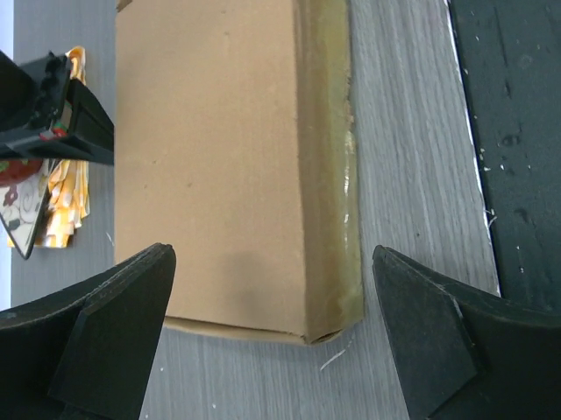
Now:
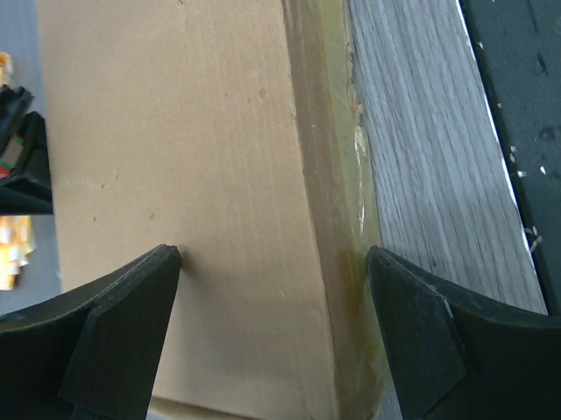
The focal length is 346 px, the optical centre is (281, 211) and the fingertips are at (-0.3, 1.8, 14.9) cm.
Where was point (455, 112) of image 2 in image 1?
[443, 120]
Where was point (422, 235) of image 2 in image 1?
[410, 212]
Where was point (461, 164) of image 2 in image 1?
[444, 159]
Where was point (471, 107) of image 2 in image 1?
[455, 117]
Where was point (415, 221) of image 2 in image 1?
[406, 202]
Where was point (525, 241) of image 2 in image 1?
[485, 220]
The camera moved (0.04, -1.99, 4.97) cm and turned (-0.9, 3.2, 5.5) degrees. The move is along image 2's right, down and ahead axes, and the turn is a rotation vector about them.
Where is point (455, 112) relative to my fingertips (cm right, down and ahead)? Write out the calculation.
In image 1: (443, 120)
Lens distortion: small
Corrected for the turn = (443, 120) rotated by (0.9, -3.2, -5.5) degrees = (411, 102)
Shift in x = 411 − 455 = -44 px
Pixels from centre = 411 − 281 = 130 px
Depth = (focal length × move right − pixels from centre × move ahead) ÷ shift = (346 × 0.04 − 130 × 4.97) ÷ (-44) = (13.84 − 646.1) ÷ (-44) = -632.26 ÷ (-44) = 14.4 cm
Right of the camera = (x − centre x) × depth ÷ focal length = (455 − 281) × 14.4 ÷ 346 = 7.2 cm
Down from the camera = (y − centre y) × depth ÷ focal length = (112 − 211) × 14.4 ÷ 346 = -4.1 cm
From the fingertips = (right, down, depth) − fingertips = (7.2, -4.1, 14.4) − (-0.3, 1.8, 14.9) = (7.5, -5.9, -0.5) cm
Would the fingertips close on that exact spot? no
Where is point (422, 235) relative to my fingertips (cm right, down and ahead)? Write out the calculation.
In image 1: (410, 212)
Lens distortion: small
Corrected for the turn = (410, 212) rotated by (0.9, -3.2, -5.5) degrees = (388, 195)
Shift in y = 195 − 235 = -40 px
Pixels from centre = 195 − 211 = -16 px
Depth = (focal length × move down − pixels from centre × move ahead) ÷ shift = (346 × (-1.99) − (-16) × 4.97) ÷ (-40) = (-688.54 − (-79.52)) ÷ (-40) = -609.02 ÷ (-40) = 15.2 cm
Right of the camera = (x − centre x) × depth ÷ focal length = (422 − 281) × 15.2 ÷ 346 = 6.2 cm
Down from the camera = (y − centre y) × depth ÷ focal length = (235 − 211) × 15.2 ÷ 346 = 1.1 cm
From the fingertips = (right, down, depth) − fingertips = (6.2, 1.1, 15.2) − (-0.3, 1.8, 14.9) = (6.5, -0.7, 0.3) cm
Would the fingertips close on that exact spot? no
